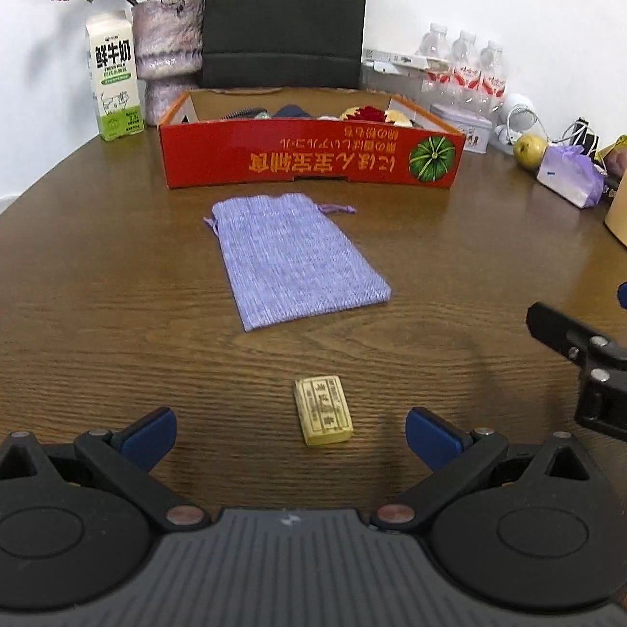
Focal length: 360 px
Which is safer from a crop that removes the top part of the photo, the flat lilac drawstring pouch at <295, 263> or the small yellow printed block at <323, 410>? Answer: the small yellow printed block
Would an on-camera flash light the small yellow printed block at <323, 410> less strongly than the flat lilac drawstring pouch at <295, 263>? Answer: no
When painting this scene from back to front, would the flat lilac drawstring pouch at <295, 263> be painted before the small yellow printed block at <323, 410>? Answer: yes
